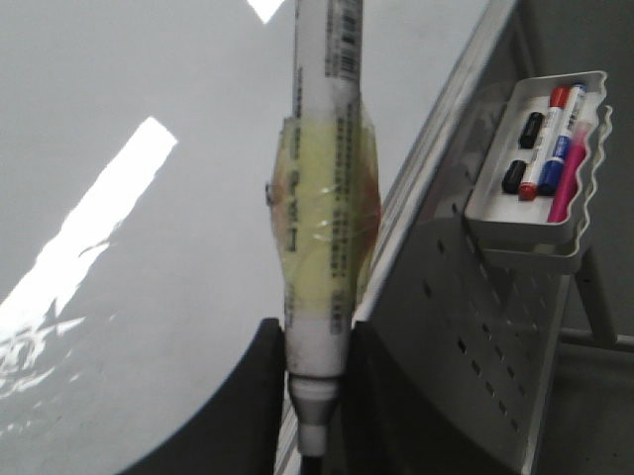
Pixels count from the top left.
Q1. distance from camera to the marker seen at x=322, y=118?
[A] 10.8 cm [B] 6.3 cm
A1. A

Q2. Okay, how far behind the surface at x=305, y=397 does the surface at x=373, y=91 sit?
[A] 42.6 cm [B] 4.4 cm [C] 9.3 cm [D] 19.9 cm
A2. D

Q3. Tell me which of the surface at x=201, y=283 and the surface at x=263, y=161 sits nearer to the lens.
[A] the surface at x=263, y=161 [B] the surface at x=201, y=283
A3. B

Q4. Say the depth of the surface at x=462, y=97.
[A] 48.7 cm [B] 31.4 cm [C] 75.4 cm [D] 117.0 cm
A4. B

Q5. depth of the surface at x=56, y=380
[A] 175.9 cm [B] 20.0 cm [C] 41.3 cm [D] 85.2 cm
A5. B

Q6. What's the depth of the surface at x=356, y=427 in this frame?
[A] 3.0 cm [B] 9.2 cm [C] 5.3 cm [D] 1.7 cm
A6. B

